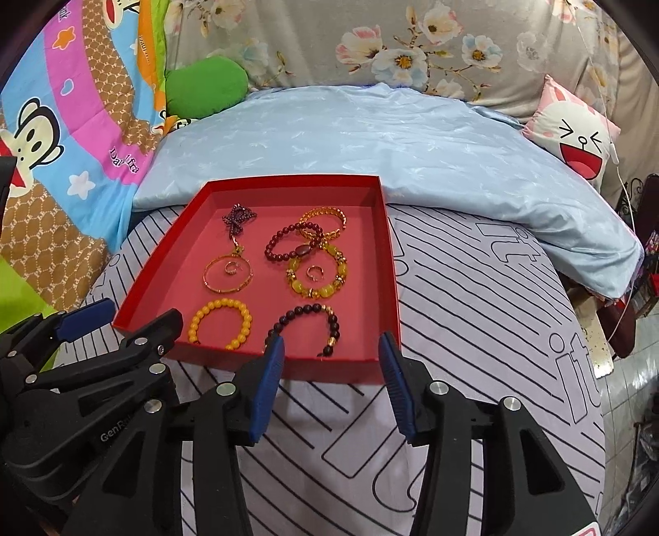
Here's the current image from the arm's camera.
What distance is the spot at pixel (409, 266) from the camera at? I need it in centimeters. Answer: 26.0 centimetres.
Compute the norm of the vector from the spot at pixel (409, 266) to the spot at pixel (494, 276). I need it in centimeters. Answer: 10.4 centimetres.
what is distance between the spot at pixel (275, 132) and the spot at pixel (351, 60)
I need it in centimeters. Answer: 60.6 centimetres.
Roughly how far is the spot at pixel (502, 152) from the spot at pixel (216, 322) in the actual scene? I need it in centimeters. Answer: 65.8 centimetres.
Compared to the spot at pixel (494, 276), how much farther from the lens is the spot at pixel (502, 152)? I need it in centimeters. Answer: 20.6 centimetres.
